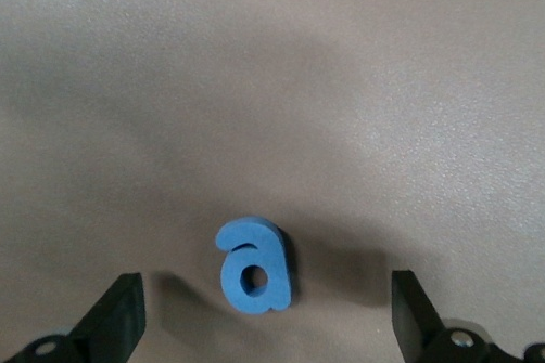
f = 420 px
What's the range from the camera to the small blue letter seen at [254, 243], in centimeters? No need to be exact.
~15 centimetres
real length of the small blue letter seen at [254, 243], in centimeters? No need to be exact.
~3 centimetres
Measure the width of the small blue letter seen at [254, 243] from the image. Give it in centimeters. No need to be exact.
~2 centimetres
